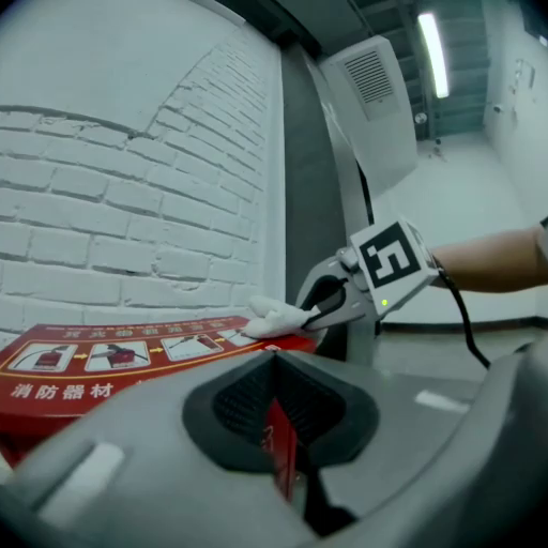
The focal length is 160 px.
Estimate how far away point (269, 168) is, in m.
0.55
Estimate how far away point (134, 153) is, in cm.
24.9
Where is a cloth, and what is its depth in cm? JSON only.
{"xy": [271, 316], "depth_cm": 20.6}
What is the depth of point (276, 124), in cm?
59.1
